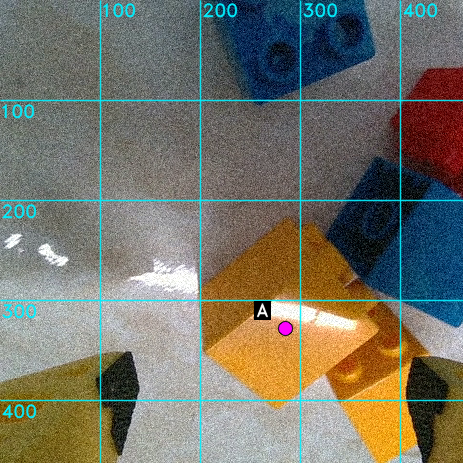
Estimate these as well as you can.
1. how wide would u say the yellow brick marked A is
Close to 4.4 cm.
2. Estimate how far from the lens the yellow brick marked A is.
I'd estimate 10.2 cm.
